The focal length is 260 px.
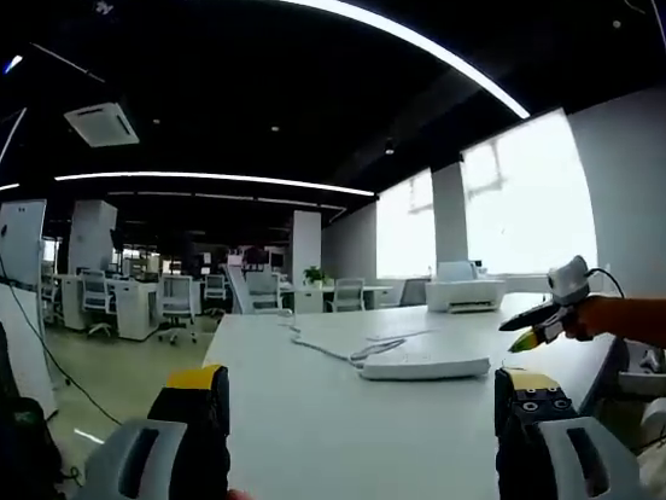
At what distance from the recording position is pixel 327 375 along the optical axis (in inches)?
17.01

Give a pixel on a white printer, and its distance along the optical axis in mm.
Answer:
(468, 292), 1144 mm

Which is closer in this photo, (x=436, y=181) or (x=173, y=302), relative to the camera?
(x=173, y=302)

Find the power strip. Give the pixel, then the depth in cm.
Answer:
[425, 366], 37.4 cm

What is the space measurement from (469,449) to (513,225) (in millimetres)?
2992

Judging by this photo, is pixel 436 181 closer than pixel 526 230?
No

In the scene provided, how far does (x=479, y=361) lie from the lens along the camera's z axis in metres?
0.345

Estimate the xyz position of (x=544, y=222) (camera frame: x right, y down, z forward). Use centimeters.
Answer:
(223.7, -30.5, 199.2)

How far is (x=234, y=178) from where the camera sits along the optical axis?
3.879 meters

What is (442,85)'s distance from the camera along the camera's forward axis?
2047mm

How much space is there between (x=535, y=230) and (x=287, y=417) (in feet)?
9.652

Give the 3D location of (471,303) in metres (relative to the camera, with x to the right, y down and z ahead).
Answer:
(0.711, 0.279, 1.153)

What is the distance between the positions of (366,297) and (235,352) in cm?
345.2

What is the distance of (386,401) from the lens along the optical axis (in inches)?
12.32

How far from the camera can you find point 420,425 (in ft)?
0.775

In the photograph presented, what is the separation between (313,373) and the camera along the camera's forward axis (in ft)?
1.441

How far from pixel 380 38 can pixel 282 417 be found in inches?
97.48

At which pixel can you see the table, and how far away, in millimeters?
[315,458], 188 millimeters

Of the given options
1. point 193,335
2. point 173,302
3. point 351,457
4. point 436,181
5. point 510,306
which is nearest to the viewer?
point 351,457

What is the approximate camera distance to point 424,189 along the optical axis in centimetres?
395.5
